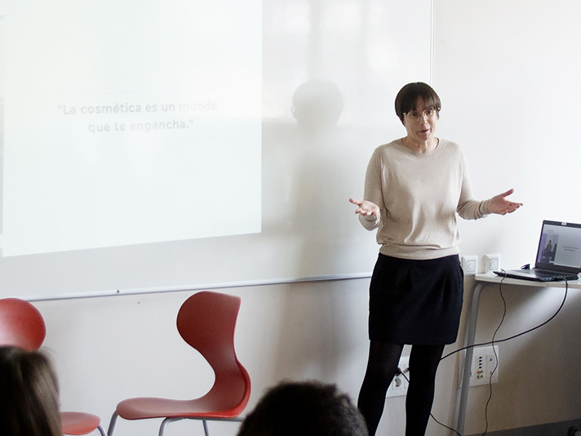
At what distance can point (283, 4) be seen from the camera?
12.8ft

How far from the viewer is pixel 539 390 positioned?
4.66 metres

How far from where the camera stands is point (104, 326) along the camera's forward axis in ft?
11.7

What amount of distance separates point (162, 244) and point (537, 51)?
2073mm

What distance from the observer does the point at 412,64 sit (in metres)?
4.24

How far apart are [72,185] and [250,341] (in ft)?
3.19

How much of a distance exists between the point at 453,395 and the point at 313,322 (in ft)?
2.77

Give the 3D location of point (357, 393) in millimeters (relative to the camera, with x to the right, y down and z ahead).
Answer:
(290, 758, 4153)

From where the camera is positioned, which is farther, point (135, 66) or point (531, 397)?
point (531, 397)

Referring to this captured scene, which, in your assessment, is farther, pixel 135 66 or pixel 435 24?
pixel 435 24

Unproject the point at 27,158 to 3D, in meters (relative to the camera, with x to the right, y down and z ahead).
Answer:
(-0.95, -0.21, 3.40)

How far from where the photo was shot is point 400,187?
12.7 ft

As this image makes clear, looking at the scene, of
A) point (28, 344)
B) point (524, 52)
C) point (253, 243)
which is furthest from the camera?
point (524, 52)

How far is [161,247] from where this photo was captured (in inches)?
144

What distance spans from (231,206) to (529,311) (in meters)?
1.66

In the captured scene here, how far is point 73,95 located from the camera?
347 cm

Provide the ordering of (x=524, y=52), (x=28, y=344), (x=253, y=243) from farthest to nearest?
(x=524, y=52)
(x=253, y=243)
(x=28, y=344)

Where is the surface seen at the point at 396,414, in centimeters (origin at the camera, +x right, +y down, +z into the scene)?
(46, 87, 425)

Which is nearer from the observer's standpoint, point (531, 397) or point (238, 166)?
point (238, 166)

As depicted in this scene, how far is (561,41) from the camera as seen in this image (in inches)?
184

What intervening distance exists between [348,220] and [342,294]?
1.04 feet

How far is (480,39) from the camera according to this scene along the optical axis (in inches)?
174

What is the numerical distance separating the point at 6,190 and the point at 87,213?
1.01 feet
